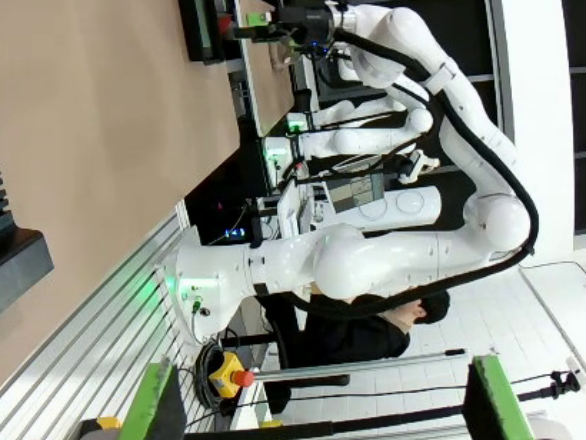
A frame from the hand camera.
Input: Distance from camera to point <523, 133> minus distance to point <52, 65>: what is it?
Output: 4091 millimeters.
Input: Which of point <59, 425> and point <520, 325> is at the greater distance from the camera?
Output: Point <520, 325>.
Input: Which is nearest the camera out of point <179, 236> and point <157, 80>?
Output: Point <157, 80>.
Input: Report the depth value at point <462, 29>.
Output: 4456 millimeters.
